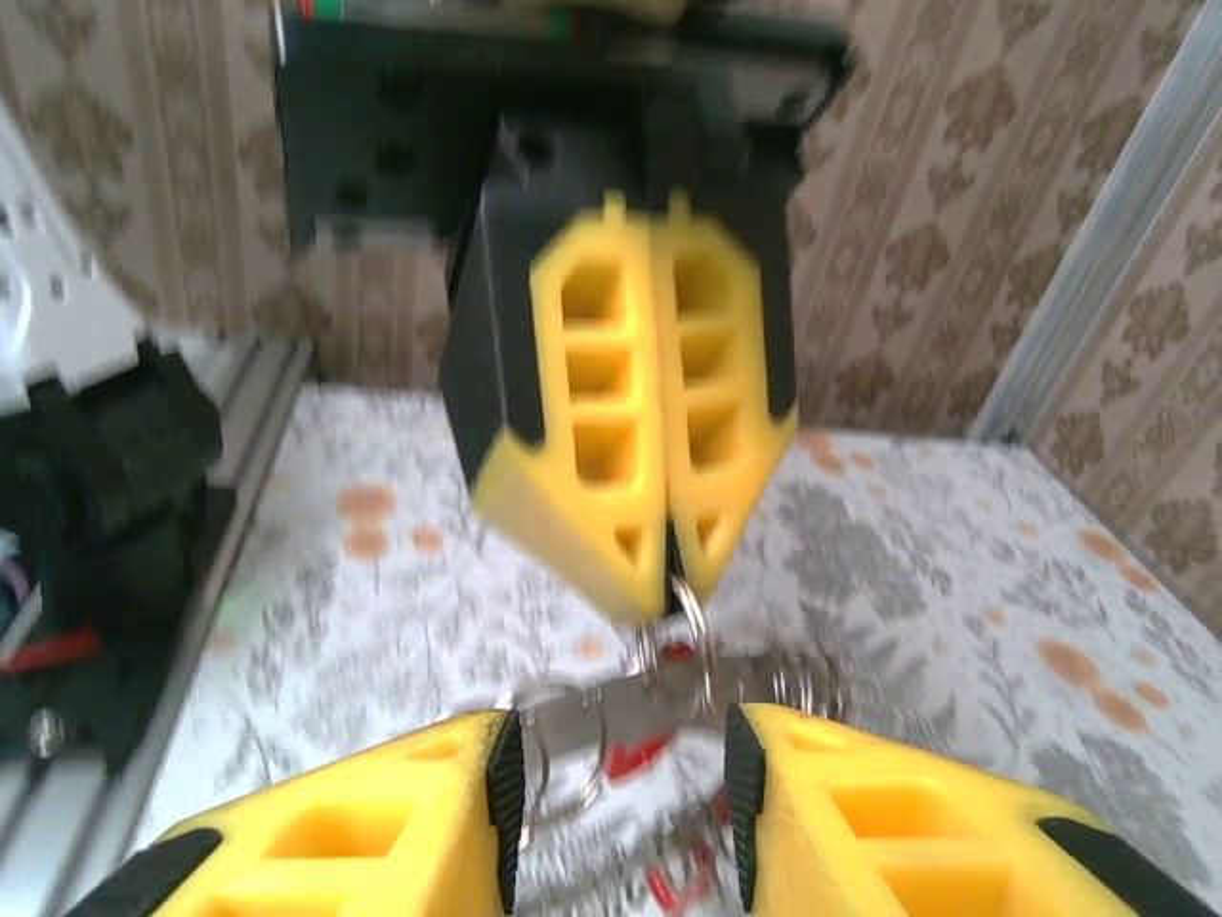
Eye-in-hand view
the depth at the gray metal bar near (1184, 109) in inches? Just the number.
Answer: 25.2
